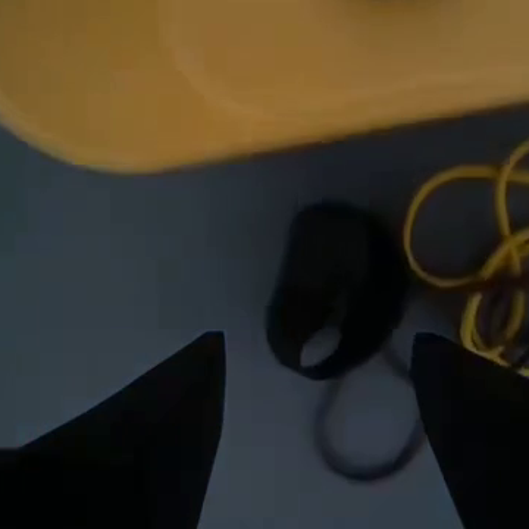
Q1. How far to go forward till I'm level with the yellow-orange basket @ (290, 66) (inches)? A rough figure will do.
A1. ~2in

Q2. Is the arm lined up on the yellow-orange basket @ (290, 66), give or take 1in? Return a boolean.
A2. false

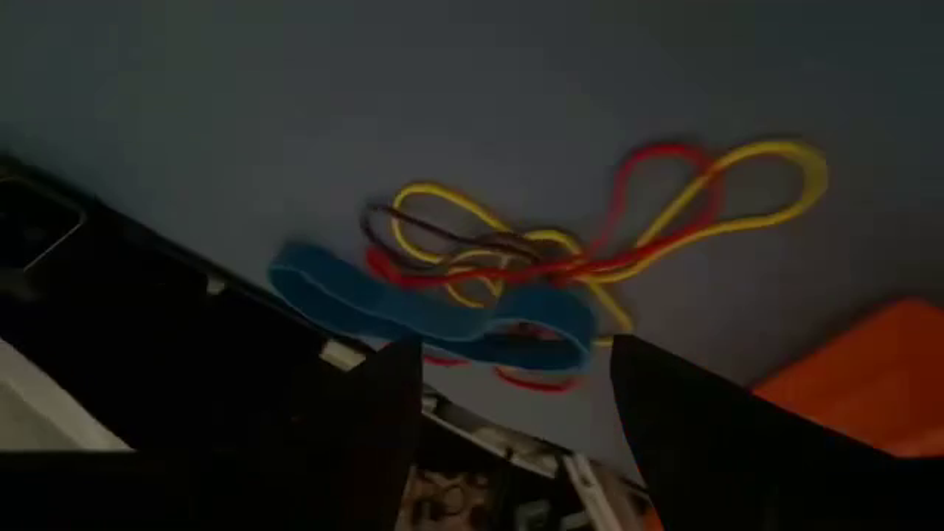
Q3. How far to go forward till I'm level with the red-orange basket @ (870, 385) (inches)? A rough figure will do.
A3. ~1in

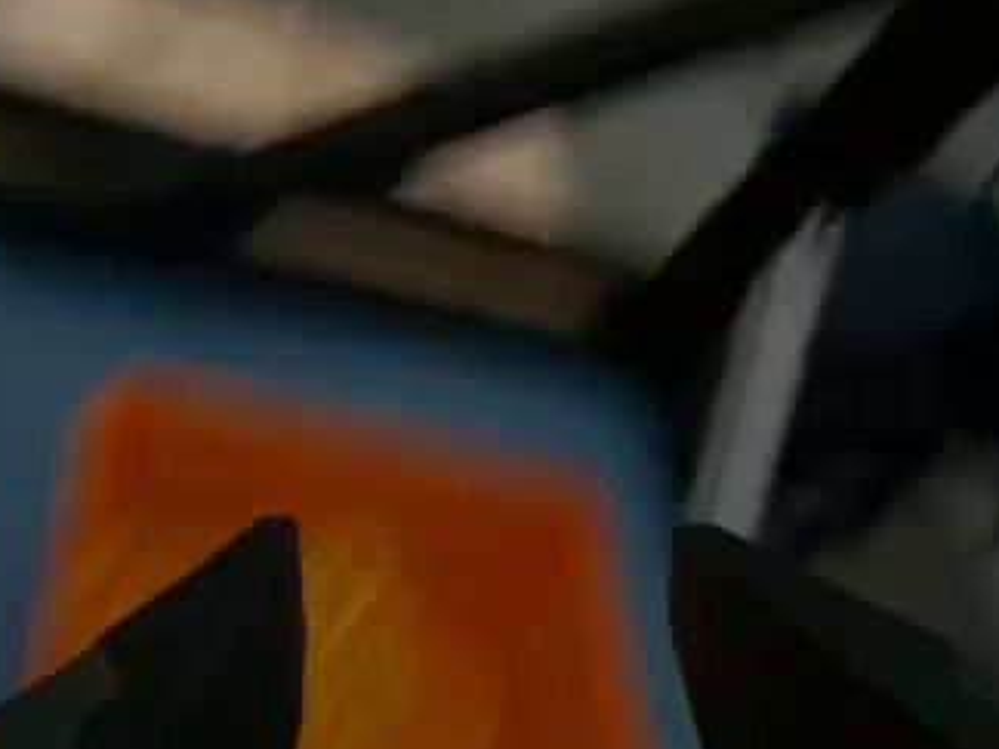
Q4. How far to go forward till I'm level with the basket @ (343, 645) (inches)? A rough figure will do.
A4. ~6in

